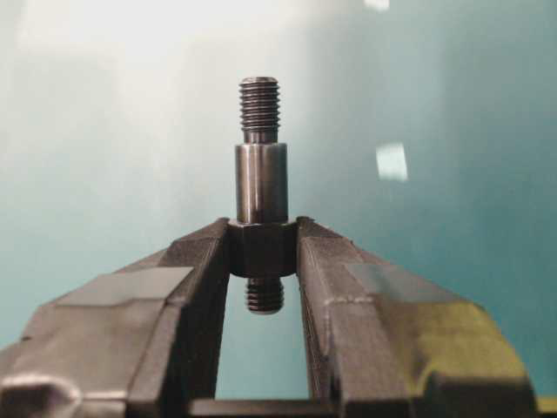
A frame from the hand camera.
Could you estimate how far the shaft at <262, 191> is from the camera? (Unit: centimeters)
Approx. 15.2 cm.

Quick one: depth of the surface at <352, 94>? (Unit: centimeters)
Approx. 25.1 cm.

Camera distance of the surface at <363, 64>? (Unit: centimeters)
Approx. 25.6 cm.

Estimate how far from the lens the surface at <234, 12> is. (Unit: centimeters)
Approx. 27.8 cm.

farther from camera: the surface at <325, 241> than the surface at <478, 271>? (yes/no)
No.

